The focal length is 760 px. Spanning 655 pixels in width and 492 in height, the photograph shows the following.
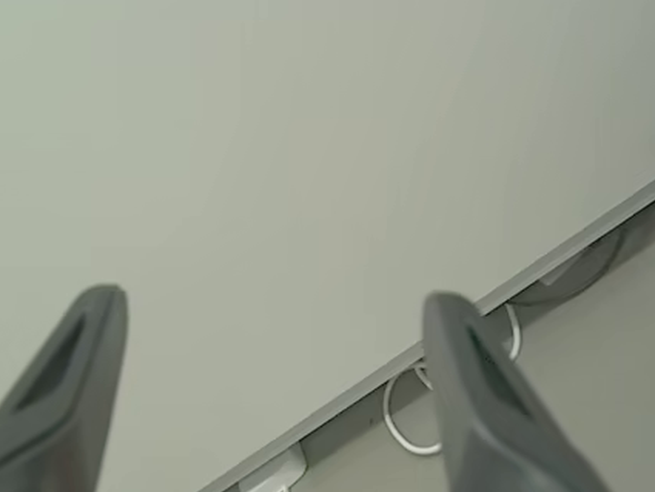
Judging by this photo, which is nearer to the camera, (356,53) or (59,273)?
(356,53)

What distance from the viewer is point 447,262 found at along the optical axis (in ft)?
2.675

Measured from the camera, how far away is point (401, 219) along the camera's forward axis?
785 millimetres

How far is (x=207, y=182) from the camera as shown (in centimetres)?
75.3

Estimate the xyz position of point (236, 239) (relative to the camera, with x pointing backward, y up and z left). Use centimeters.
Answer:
(-78.6, 0.6, 9.7)

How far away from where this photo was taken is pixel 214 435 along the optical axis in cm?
92.0

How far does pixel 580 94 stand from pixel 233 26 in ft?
1.087

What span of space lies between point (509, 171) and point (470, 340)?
2.272 ft

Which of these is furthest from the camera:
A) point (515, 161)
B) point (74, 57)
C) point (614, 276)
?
point (614, 276)

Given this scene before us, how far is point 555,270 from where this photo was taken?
0.888 m

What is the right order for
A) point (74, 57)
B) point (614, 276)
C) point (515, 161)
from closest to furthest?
point (74, 57), point (515, 161), point (614, 276)

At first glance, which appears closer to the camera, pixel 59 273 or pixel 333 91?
pixel 333 91

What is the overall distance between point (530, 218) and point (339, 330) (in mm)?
239

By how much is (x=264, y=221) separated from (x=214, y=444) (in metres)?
0.321

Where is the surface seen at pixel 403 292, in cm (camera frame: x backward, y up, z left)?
(-83.0, -5.1, -8.1)

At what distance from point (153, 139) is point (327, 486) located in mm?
482

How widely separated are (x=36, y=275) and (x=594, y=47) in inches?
23.72

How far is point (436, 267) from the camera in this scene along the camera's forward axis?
0.816 m

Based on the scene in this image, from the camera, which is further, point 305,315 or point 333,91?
point 305,315

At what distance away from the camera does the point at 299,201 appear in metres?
0.768

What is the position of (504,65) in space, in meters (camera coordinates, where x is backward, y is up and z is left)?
(-0.713, 0.166, -0.162)

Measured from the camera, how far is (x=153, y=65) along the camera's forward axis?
0.692m

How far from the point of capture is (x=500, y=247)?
2.655ft
